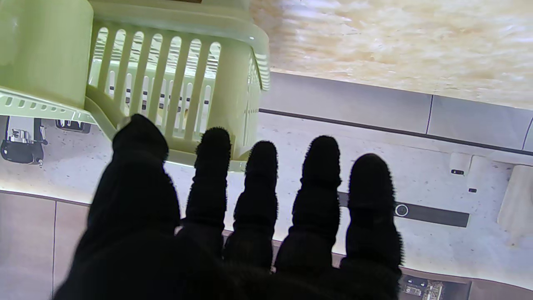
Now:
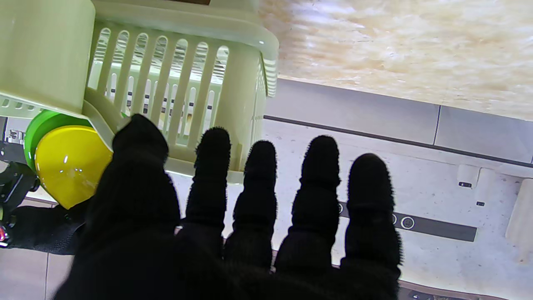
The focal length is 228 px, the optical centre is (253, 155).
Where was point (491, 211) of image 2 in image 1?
[483, 198]
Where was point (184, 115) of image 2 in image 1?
[181, 110]
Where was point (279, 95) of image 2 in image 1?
[274, 88]
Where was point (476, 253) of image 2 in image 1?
[468, 239]
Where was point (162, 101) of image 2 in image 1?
[159, 97]
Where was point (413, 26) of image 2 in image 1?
[397, 19]
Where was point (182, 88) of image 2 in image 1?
[178, 83]
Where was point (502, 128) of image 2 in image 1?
[493, 116]
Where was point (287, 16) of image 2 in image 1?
[277, 11]
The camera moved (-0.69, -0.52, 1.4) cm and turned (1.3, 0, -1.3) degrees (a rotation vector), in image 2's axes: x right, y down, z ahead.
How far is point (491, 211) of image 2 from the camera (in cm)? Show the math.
Same point in image 1: (483, 198)
Lens distortion: small
With the camera's turn undone = (483, 198) rotated by (-1.3, 0, 1.3) degrees = (483, 209)
Parallax in x = 483 − 491 = -8 px, too small to triangulate
Depth by eye ≈ 52.6 cm
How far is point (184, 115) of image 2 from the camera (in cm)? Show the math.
Same point in image 1: (181, 110)
Lens distortion: small
With the camera's turn undone = (181, 110) rotated by (-1.3, 0, 1.3) degrees = (182, 114)
Parallax in x = 182 − 184 = -2 px, too small to triangulate
Depth by eye ≈ 21.2 cm
